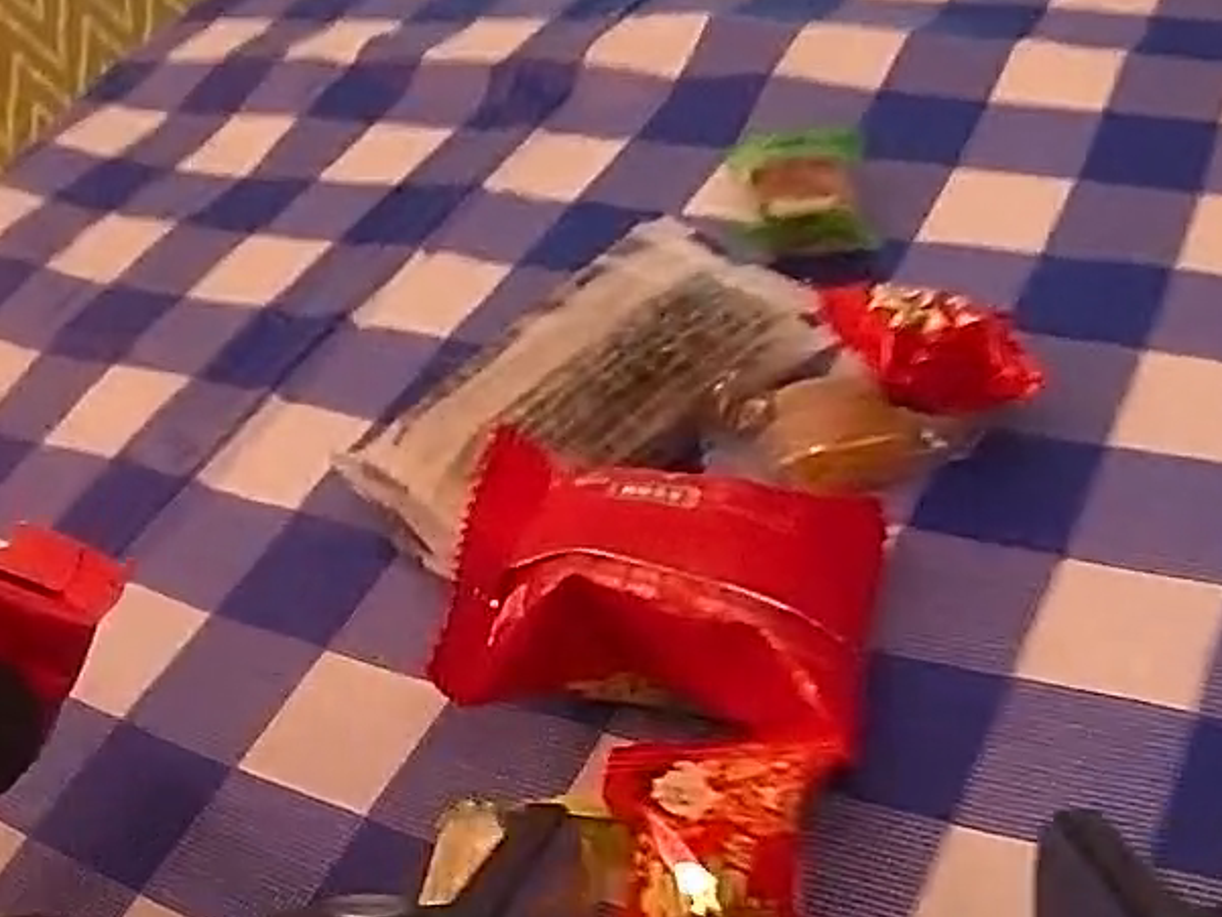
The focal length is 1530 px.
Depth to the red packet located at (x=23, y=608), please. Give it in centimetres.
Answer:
18.9
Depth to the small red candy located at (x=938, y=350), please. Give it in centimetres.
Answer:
25.3
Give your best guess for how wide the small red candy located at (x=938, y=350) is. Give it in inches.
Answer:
0.8
